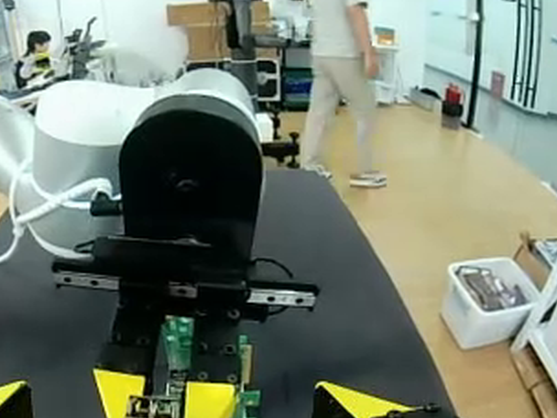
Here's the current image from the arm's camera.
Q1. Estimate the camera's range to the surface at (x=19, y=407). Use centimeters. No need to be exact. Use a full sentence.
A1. Measured from the camera, the surface at (x=19, y=407) is 7cm away.

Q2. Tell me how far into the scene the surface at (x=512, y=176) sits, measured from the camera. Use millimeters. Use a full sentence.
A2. The surface at (x=512, y=176) is at a depth of 2905mm.

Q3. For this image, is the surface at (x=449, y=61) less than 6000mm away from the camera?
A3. yes

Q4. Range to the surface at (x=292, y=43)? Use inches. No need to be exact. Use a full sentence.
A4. The distance from the camera to the surface at (x=292, y=43) is 105in.

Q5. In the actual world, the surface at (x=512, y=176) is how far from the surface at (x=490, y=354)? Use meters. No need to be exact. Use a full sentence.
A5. The distance of the surface at (x=512, y=176) from the surface at (x=490, y=354) is about 2.14m.

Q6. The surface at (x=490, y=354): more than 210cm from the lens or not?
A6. no

